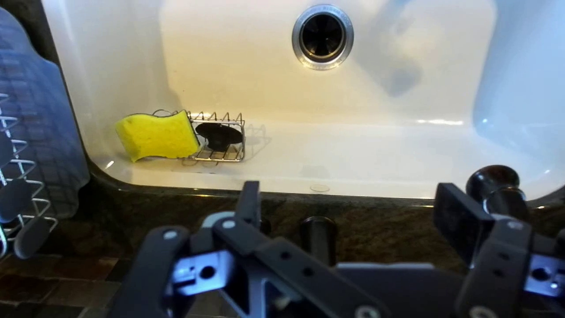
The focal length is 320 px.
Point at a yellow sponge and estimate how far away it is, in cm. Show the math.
Position in the image: (153, 136)
Edges: (120, 139), (193, 132)
Size in pixels = √((193 − 120)² + (139 − 132)²) = 73 px
Actual size ≈ 12.0 cm
Depth = focal length × actual size ÷ size in pixels = 320 × 12.0 ÷ 73 = 52.6 cm
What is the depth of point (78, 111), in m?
0.462
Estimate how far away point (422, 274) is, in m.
0.093
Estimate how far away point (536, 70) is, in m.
0.509
